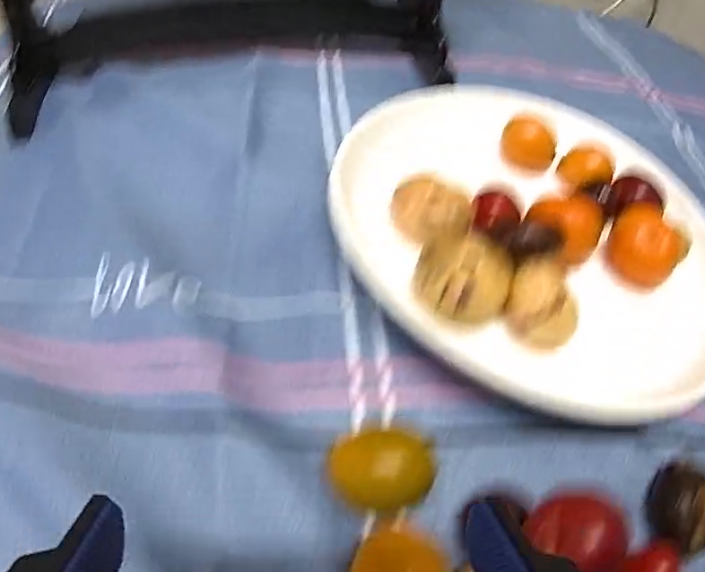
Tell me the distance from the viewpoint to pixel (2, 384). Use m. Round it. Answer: 0.22 metres.
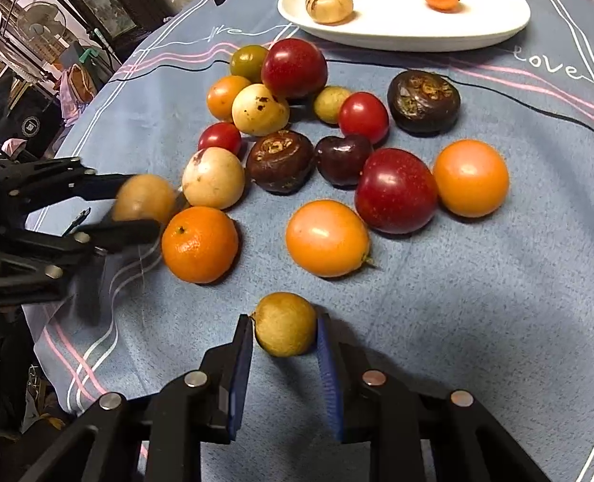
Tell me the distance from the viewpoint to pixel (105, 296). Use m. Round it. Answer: 0.19 metres.
